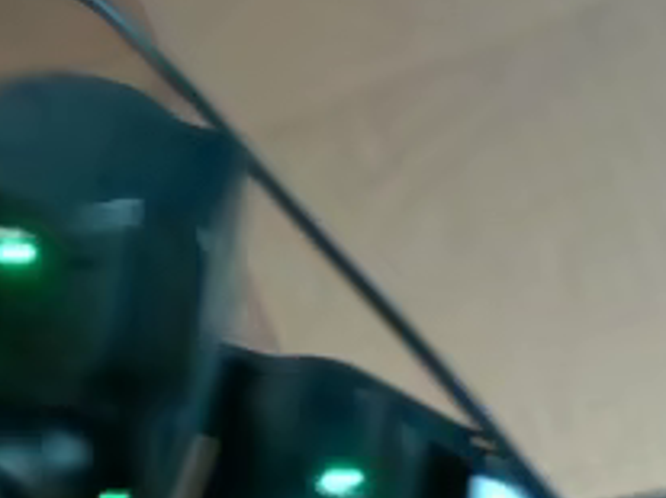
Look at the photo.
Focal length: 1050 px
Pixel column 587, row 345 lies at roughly 93.4 cm from the camera.
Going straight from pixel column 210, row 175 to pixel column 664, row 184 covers 71.5 cm.
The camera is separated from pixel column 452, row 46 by 89.6 cm.
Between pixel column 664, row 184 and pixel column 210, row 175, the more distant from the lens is pixel column 664, row 184.
